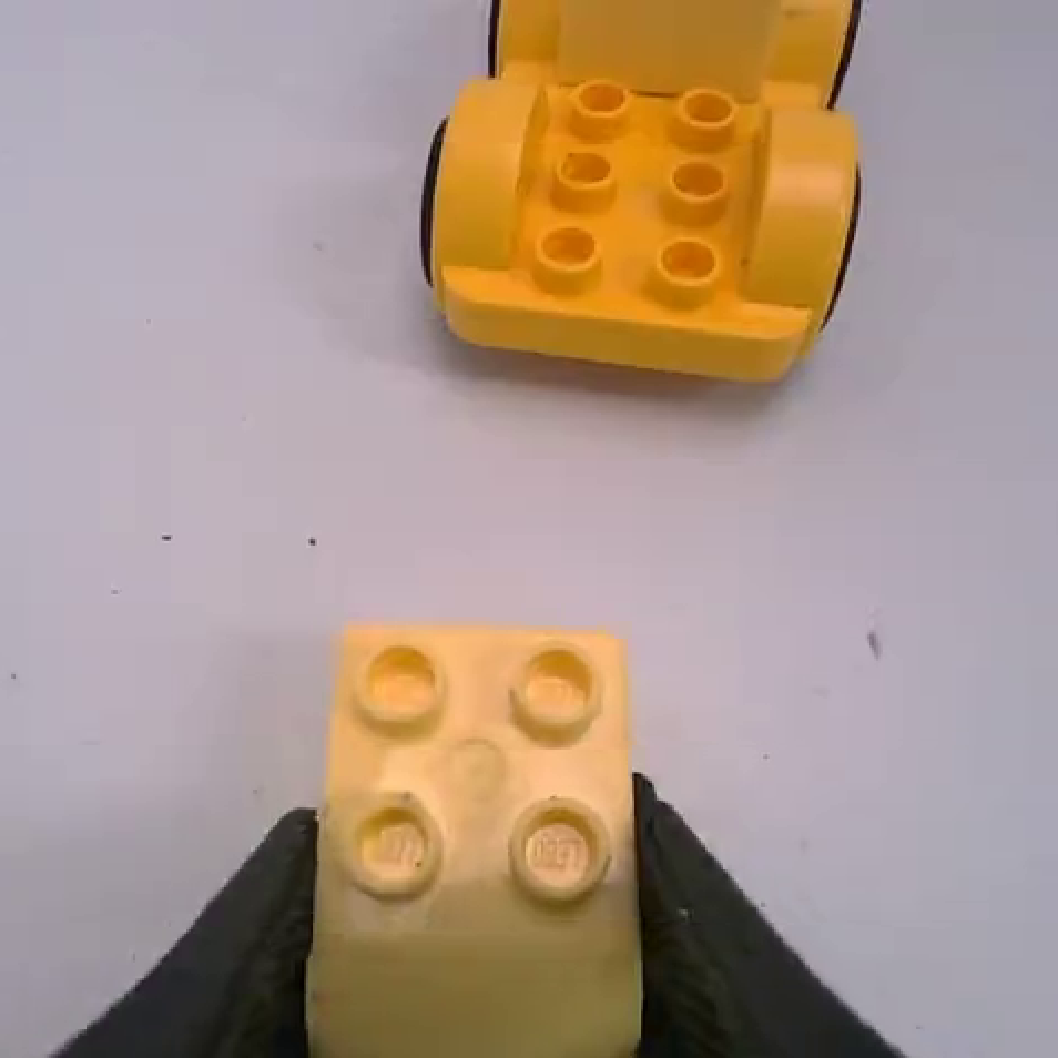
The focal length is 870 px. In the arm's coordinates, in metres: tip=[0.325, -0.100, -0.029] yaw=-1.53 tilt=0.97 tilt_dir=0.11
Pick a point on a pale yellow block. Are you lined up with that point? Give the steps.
Pale yellow block: at (477, 843)
Where the gripper would land if lowered straight down: (478, 855)
Offset right in the picture ≈ 0.001 m
Offset up in the picture ≈ -0.001 m
Picture right, in the arm's axes = (cos(yaw), sin(yaw)) = (cos(-1.53), sin(-1.53)) = (0.041, -0.999)
Picture up, in the arm's axes = (-sin(yaw), cos(yaw)) = (0.999, 0.041)
Move = offset right · picture right + offset up · picture up = 0.001 · (0.041, -0.999) + (-0.001) · (0.999, 0.041) = (-0.001, -0.001) m
Target = tip + move = (0.325, -0.100) + (-0.001, -0.001) = (0.324, -0.101) m
Length of the move = √((-0.001)² + (-0.001)²) = 0.001 m
Lined up (within 0.02 m)? 0.001 < 0.02, so yes
